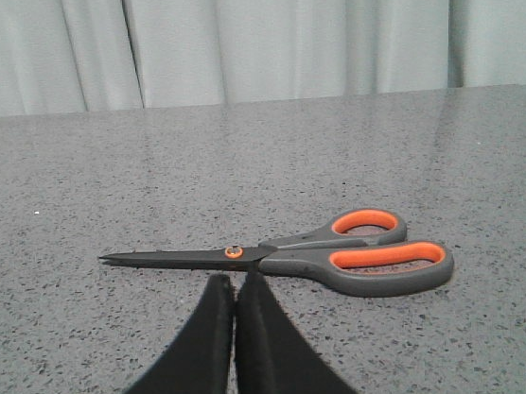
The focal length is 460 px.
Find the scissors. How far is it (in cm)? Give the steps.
Location: (345, 260)
Endpoints: (129, 252), (450, 252)
Size in the image = 450 - 129 = 321 px
Real size ≈ 18.5 cm
Depth = focal length * real size / size in the image = 460 * 18.5 / 321 = 26.5 cm
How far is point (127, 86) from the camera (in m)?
0.576
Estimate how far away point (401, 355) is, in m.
0.207
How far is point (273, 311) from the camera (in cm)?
9.3
